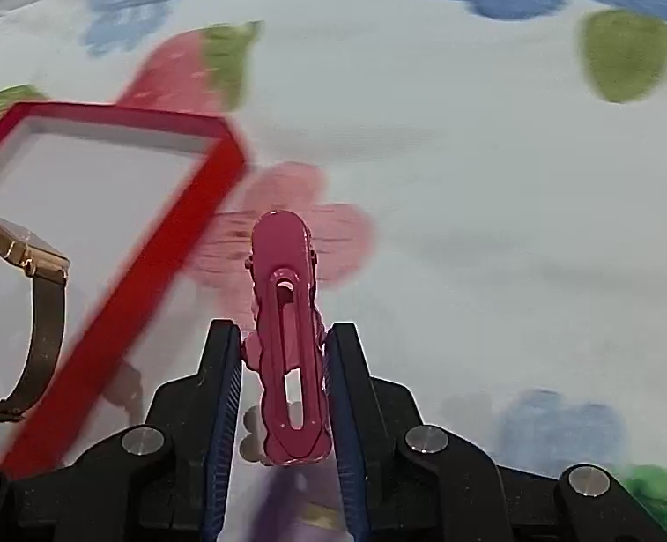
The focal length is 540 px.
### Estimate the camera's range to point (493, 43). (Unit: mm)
Measured from the camera, point (493, 43) is 243 millimeters away.

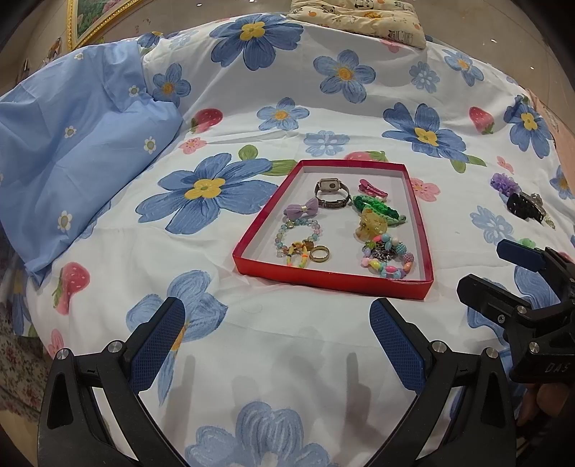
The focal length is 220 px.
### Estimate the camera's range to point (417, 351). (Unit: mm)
Measured from the camera, point (417, 351) is 62 millimeters away.

